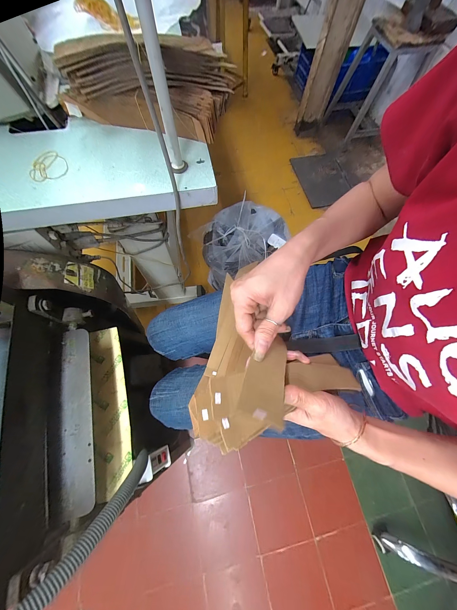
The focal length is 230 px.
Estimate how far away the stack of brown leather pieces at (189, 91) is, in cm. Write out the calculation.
Edge pixels: (55, 48), (242, 85)
Actual size ≈ 30.4 cm
Size in pixels = sqrt((242 - 55)^2 + (85 - 48)^2) = 191 px
Distance from the camera = focal length * actual size / size in pixels = 230 * 30.4 / 191 = 36.6 cm
